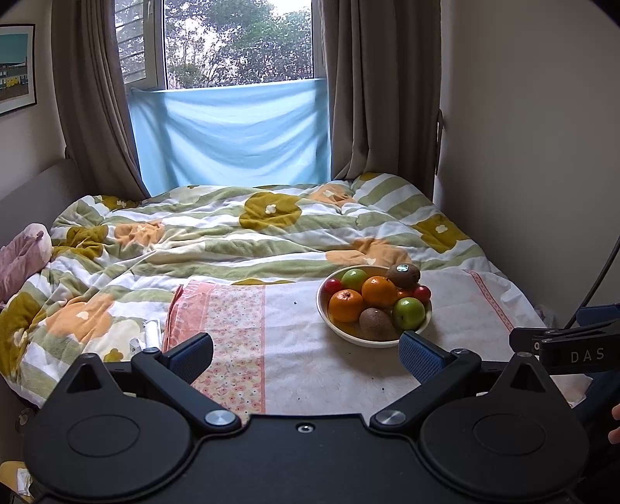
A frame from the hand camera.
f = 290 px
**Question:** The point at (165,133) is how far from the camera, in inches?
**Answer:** The point at (165,133) sits about 56.3in away.

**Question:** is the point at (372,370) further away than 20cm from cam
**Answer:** Yes.

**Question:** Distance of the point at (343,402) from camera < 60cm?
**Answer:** Yes.

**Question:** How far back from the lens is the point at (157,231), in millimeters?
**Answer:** Estimated at 1090mm.

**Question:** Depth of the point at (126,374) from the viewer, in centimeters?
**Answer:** 8.2cm or so.

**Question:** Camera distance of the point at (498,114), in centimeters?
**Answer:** Roughly 89.4cm.

